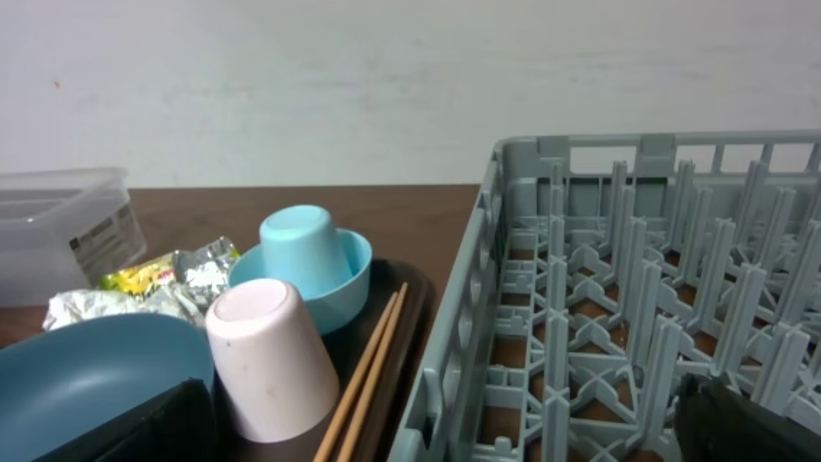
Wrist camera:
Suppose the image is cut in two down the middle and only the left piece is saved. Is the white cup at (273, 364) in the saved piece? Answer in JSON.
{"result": "yes"}
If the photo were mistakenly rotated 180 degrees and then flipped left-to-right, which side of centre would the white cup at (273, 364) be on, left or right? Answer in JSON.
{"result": "left"}
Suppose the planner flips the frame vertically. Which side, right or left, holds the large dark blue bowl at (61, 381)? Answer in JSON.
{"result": "left"}
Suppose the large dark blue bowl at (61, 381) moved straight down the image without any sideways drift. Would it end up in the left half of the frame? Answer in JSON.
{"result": "yes"}
